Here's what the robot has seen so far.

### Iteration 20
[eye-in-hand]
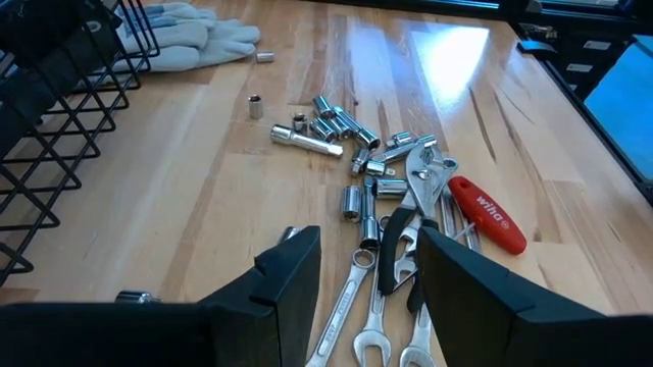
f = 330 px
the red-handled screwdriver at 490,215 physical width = 0.027 metres

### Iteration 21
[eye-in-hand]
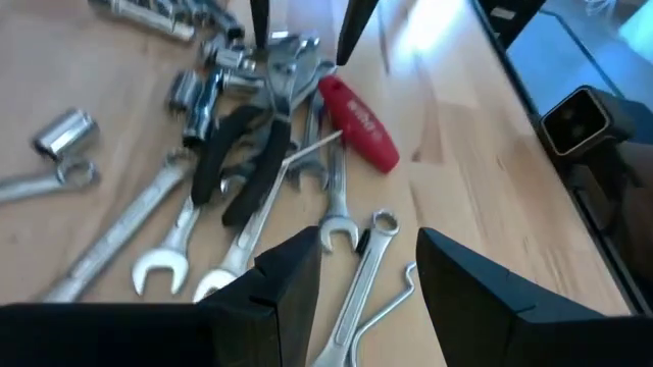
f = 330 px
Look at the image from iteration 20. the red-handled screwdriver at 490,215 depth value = 0.262 metres
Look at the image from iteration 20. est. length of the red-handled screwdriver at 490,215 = 0.079 metres
